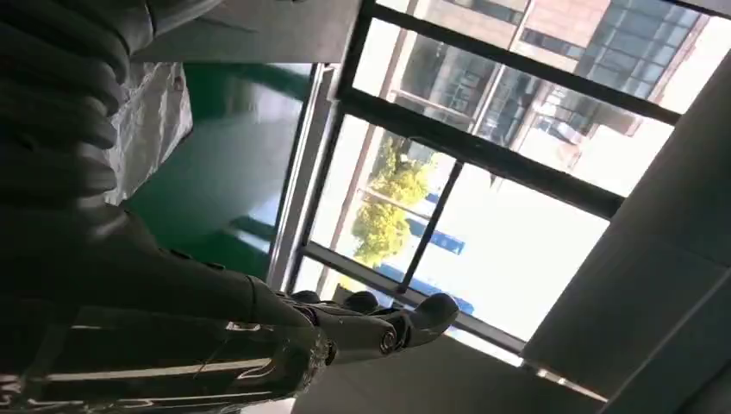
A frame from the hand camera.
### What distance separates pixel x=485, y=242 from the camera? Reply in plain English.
Judging by eye, pixel x=485, y=242 is 306 centimetres from the camera.

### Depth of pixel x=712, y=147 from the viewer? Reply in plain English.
Measured from the camera, pixel x=712, y=147 is 214 centimetres away.

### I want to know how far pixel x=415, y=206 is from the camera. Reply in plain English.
Seen from the camera, pixel x=415, y=206 lies at a depth of 316 centimetres.

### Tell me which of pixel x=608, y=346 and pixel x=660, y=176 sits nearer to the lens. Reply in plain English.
For pixel x=608, y=346 versus pixel x=660, y=176, closer to the camera is pixel x=660, y=176.

